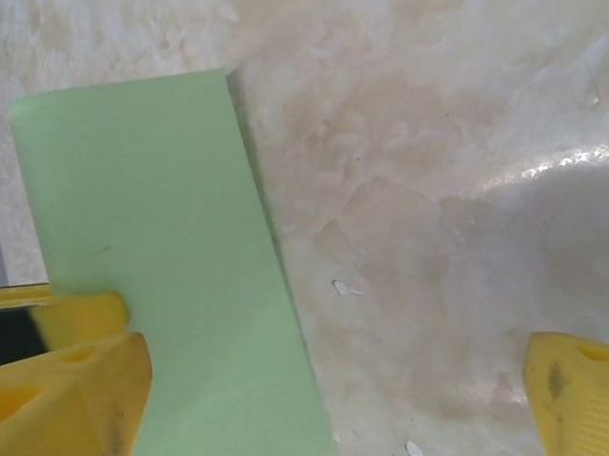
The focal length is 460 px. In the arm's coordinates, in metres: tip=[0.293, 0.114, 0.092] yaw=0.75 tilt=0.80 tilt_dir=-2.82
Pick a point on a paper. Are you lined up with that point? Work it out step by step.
Paper: pixel (138, 177)
Where the gripper would land, going straight down: (504, 261)
Gap right in the picture ≈ -0.147 m
Gap up in the picture ≈ 0.022 m
Picture right, in the arm's axes = (cos(yaw), sin(yaw)) = (cos(0.75), sin(0.75)) = (0.732, 0.682)
Picture up, in the arm's axes = (-sin(yaw), cos(yaw)) = (-0.682, 0.732)
Move = gap right · picture right + gap up · picture up = -0.147 · (0.732, 0.682) + 0.022 · (-0.682, 0.732) = (-0.123, -0.084) m
New position = tip + move = (0.293, 0.114) + (-0.123, -0.084) = (0.170, 0.030) m
Length of the move = √((-0.123)² + (-0.084)²) = 0.149 m
Lined up (within 0.02 m)? 0.149 ≥ 0.02, so no
